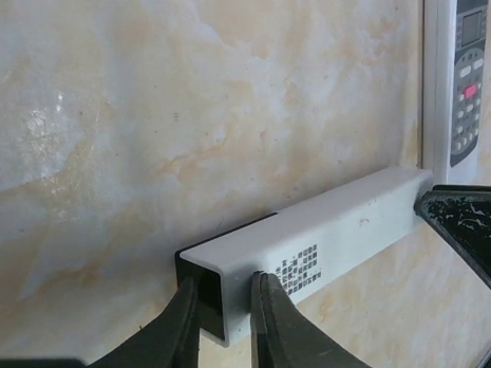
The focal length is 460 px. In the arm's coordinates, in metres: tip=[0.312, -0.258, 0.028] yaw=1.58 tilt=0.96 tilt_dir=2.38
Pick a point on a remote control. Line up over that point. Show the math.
Remote control: pixel (455, 20)
Going straight down, the gripper lands at: (231, 285)
Offset right in the image ~ 0.163 m
Offset up in the image ~ 0.102 m
Image right, in the arm's axes = (cos(yaw), sin(yaw)) = (cos(1.58), sin(1.58)) = (-0.009, 1.000)
Image up, in the arm's axes = (-sin(yaw), cos(yaw)) = (-1.000, -0.009)
Move = offset right * image right + offset up * image up = 0.163 * (-0.009, 1.000) + 0.102 * (-1.000, -0.009) = (-0.103, 0.162) m
New position = tip + move = (0.312, -0.258) + (-0.103, 0.162) = (0.209, -0.096) m
Length of the move = sqrt((-0.103)**2 + 0.162**2) = 0.192 m
Lined up already (within 0.02 m)? 0.192 >= 0.02, so no
